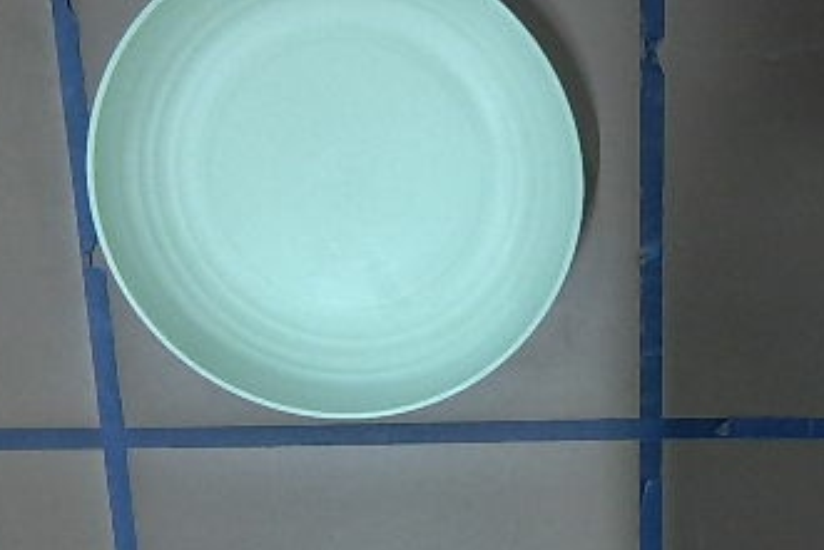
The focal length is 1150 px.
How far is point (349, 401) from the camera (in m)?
0.495
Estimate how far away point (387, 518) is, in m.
0.534
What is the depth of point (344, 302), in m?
0.501
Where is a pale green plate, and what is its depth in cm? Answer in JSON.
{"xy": [339, 175], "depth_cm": 48.8}
